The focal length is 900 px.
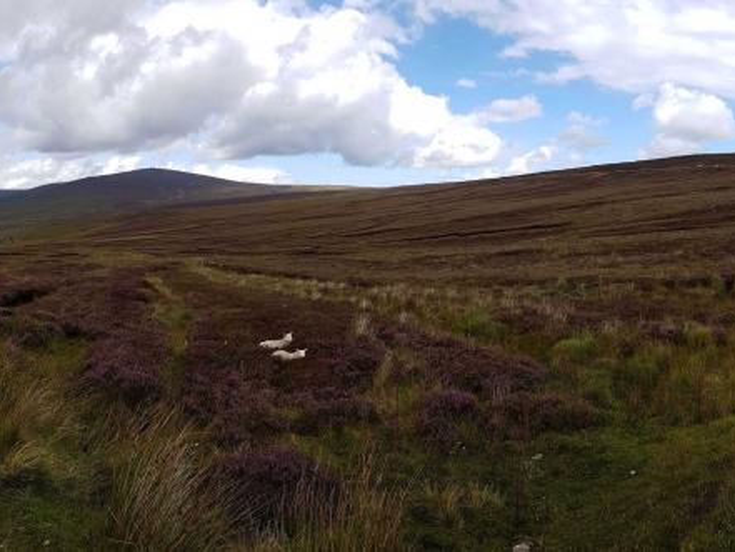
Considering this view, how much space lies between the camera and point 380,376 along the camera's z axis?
53.5 feet

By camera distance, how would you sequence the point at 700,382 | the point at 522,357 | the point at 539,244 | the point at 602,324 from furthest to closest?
the point at 539,244
the point at 602,324
the point at 522,357
the point at 700,382

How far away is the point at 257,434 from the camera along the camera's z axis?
13.0 m

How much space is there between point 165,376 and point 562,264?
122 ft

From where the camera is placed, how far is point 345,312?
26.1 m

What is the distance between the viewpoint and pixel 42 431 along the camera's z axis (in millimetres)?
11086

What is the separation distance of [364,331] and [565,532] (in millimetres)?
12041

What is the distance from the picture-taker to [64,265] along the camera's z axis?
2615 inches

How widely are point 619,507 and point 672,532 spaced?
116 centimetres

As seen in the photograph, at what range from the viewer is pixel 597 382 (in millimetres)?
16174

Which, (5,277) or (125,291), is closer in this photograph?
(125,291)

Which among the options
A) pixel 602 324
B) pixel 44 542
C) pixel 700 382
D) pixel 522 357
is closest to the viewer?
pixel 44 542

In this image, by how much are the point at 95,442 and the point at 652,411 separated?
27.1ft

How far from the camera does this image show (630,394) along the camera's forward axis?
15019 mm

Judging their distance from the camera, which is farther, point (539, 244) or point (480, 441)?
point (539, 244)

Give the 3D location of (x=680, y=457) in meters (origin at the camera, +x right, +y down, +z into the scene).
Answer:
(3.81, 2.24, 11.47)

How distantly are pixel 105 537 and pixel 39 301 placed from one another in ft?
79.9

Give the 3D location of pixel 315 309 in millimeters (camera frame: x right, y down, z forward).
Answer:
(-1625, 991, 26648)

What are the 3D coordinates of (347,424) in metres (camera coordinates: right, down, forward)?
(-0.35, 2.26, 13.71)

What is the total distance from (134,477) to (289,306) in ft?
60.4

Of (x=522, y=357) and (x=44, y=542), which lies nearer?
(x=44, y=542)

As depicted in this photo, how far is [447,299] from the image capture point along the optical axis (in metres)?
32.5

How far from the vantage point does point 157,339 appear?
2040 cm
